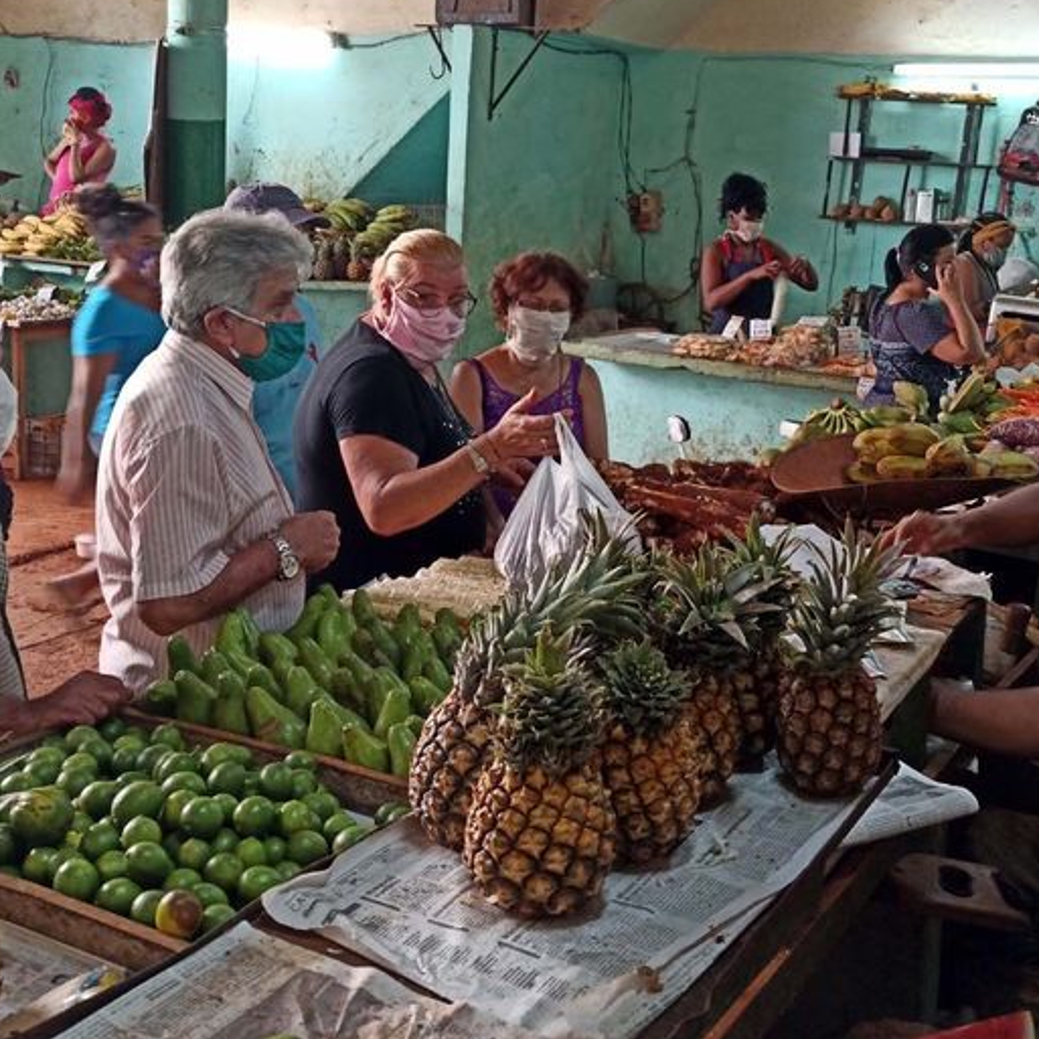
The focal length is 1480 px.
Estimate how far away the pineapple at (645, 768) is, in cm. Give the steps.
Edge pixels: (649, 641), (656, 868)
Real span ≈ 35.0 cm
Span in pixels = √((656 - 649)² + (868 - 641)²) = 227 px
Distance = focal length × real span / span in pixels = 1480 × 35.0 / 227 = 228.2 cm
